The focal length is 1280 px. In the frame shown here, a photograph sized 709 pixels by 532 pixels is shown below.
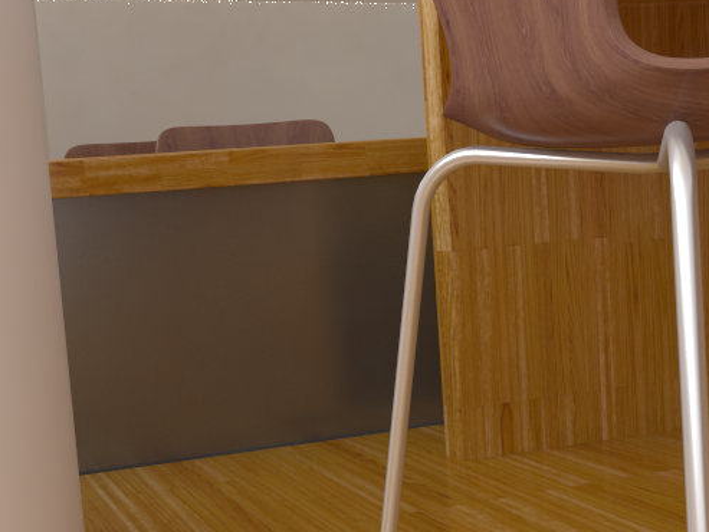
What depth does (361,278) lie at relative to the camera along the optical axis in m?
1.79

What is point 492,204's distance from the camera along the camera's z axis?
5.18ft

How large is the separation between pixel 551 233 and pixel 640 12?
30 cm

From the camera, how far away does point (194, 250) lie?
1705mm

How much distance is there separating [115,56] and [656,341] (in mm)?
11364

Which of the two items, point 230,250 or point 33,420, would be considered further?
point 230,250

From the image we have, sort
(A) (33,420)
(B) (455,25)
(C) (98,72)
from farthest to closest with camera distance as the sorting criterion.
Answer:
(C) (98,72) → (A) (33,420) → (B) (455,25)

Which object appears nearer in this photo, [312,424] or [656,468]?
[656,468]

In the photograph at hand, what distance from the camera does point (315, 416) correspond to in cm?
177

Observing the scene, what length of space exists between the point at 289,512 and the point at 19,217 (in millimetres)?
501

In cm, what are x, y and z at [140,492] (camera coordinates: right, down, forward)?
(-26, 27, 153)

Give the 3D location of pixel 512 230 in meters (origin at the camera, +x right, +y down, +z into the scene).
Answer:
(0.20, -0.04, 1.59)

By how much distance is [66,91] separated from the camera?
40.5ft

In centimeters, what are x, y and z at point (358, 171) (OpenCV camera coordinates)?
(1, -13, 177)

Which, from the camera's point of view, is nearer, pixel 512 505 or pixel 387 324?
pixel 512 505

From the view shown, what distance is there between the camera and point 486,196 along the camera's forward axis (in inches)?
62.1

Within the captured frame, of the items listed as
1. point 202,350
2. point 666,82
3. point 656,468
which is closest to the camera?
point 666,82

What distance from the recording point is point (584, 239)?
1.63m

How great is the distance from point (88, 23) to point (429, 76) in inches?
446

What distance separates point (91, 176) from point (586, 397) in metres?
0.70

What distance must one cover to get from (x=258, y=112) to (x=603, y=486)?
11826 mm

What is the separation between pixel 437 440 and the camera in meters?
1.72

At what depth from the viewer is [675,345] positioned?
1.68 m
